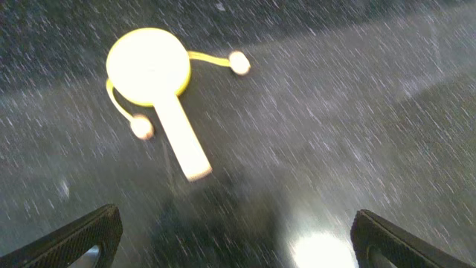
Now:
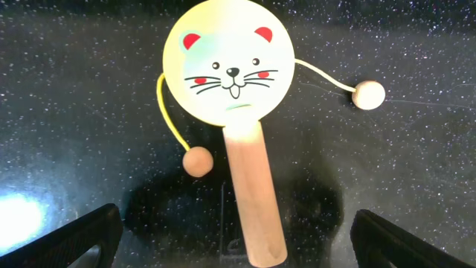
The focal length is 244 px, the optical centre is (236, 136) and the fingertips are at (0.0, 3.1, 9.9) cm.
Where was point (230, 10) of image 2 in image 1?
[139, 37]
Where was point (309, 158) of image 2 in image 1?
[217, 112]
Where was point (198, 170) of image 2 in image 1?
[142, 131]
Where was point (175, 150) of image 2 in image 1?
[127, 127]
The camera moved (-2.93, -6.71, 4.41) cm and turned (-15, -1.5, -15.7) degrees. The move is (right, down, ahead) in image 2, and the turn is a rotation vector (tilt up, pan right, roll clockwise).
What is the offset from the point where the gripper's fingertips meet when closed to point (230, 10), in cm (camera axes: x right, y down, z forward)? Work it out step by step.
Match in image 1: (139, 37)
Lens distortion: small
With the camera's turn undone = (139, 37) rotated by (15, 1.5, 15.7) degrees = (175, -74)
Shift in y = -74 − 10 = -84 px
Pixels from centre = -74 − 136 = -210 px
Depth = (focal length × move down − pixels from centre × move ahead) / shift = (244 × (-6.71) − (-210) × 4.41) / (-84) = (-1637.24 − (-926.1)) / (-84) = -711.14 / (-84) = 8.5 cm
Right of the camera = (x − centre x) × depth / focal length = (230 − 236) × 8.5 / 244 = -0.2 cm
Down from the camera = (y − centre y) × depth / focal length = (10 − 136) × 8.5 / 244 = -4.4 cm
Offset = (right, down, depth) − fingertips = (-0.2, -4.4, 8.5) − (0.0, 3.1, 9.9) = (-0.2, -7.5, -1.4) cm
If I closed now, would that point be between the fingertips? no
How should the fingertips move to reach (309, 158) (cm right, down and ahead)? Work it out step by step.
Match in image 1: (217, 112)
Lens distortion: small
With the camera's turn undone = (217, 112) rotated by (15, 1.5, 15.7) degrees = (239, 41)
Shift in y = 41 − 158 = -117 px
Pixels from centre = 41 − 136 = -95 px
Depth = (focal length × move down − pixels from centre × move ahead) / shift = (244 × (-6.71) − (-95) × 4.41) / (-117) = (-1637.24 − (-418.95)) / (-117) = -1218.29 / (-117) = 10.4 cm
Right of the camera = (x − centre x) × depth / focal length = (309 − 236) × 10.4 / 244 = 3.1 cm
Down from the camera = (y − centre y) × depth / focal length = (158 − 136) × 10.4 / 244 = 0.9 cm
Offset = (right, down, depth) − fingertips = (3.1, 0.9, 10.4) − (0.0, 3.1, 9.9) = (3.1, -2.2, 0.5) cm
If I closed now, would that point be between the fingertips? maybe
